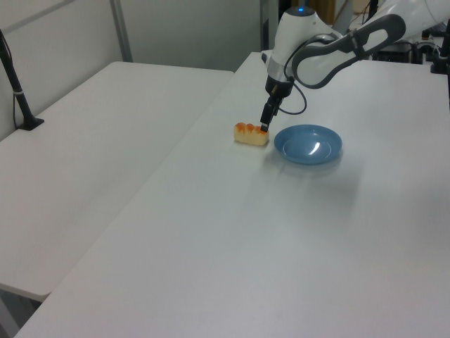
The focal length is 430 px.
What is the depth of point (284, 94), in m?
1.167
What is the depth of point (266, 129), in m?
1.239
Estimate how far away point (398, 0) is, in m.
0.888
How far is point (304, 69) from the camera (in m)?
0.985
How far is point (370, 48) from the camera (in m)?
0.921
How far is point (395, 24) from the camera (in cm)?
88.4
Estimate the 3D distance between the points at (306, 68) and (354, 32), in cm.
12.6
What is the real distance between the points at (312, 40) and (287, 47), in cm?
6.7
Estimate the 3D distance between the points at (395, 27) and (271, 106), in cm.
37.9
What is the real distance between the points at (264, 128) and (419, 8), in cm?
50.2
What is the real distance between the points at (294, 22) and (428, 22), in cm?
29.3
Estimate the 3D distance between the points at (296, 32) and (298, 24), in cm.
1.7
